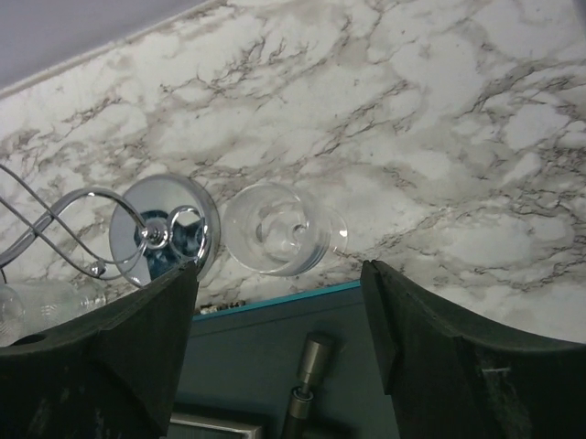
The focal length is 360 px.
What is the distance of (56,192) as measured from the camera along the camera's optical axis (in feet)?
1.637

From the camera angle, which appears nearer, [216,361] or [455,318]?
[455,318]

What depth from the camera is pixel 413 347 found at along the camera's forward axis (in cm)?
9.2

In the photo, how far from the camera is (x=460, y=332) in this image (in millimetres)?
74

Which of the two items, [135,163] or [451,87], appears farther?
[135,163]

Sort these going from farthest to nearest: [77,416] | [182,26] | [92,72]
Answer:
[92,72] → [182,26] → [77,416]

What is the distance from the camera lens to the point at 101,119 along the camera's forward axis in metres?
0.488

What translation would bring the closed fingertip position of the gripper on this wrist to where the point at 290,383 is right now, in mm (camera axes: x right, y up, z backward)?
(1, -139, -202)

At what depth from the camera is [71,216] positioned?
489mm

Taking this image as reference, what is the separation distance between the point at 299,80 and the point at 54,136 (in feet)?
1.192

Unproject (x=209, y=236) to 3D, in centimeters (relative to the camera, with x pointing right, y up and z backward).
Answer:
(-10.1, -1.7, -41.8)

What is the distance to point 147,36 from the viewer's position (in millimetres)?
480

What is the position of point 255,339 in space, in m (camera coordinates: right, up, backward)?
(-0.041, -0.120, -0.364)

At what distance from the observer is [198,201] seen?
42.2cm

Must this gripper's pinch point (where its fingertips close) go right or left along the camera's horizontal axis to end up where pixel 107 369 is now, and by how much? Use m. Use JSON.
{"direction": "left", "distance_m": 0.037}

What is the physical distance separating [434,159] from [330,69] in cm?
15.7

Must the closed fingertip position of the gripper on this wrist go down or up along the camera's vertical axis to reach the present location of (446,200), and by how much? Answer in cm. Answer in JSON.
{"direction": "up", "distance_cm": 4.2}

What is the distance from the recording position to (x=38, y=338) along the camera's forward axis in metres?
0.075

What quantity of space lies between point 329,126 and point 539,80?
0.708ft

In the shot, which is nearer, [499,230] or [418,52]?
[499,230]

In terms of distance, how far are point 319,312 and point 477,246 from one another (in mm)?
172

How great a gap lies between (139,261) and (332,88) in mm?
306

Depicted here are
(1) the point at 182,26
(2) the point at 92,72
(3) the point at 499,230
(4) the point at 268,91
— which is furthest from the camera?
(2) the point at 92,72

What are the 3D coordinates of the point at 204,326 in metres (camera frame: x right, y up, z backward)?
(-0.097, -0.111, -0.379)

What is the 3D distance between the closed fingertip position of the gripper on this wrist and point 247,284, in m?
0.277

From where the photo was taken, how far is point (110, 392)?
8.1cm
